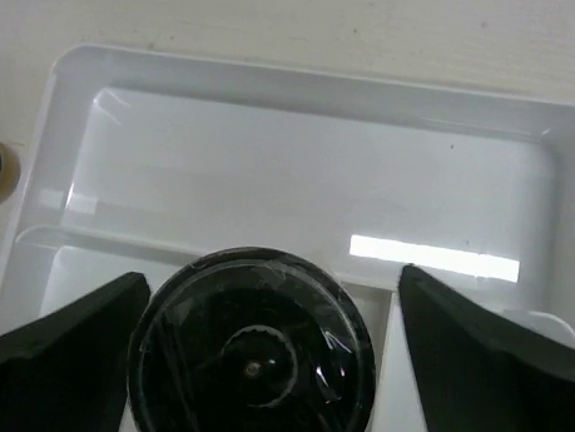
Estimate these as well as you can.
A string stretched from the spot at pixel (502, 237) to the spot at pixel (142, 118) would measure 20.8 cm.
distance from the spot at pixel (464, 205) to the spot at pixel (92, 129) is roughly 21.2 cm
The spot at pixel (35, 277) lies at roughly 25.5 cm from the camera.
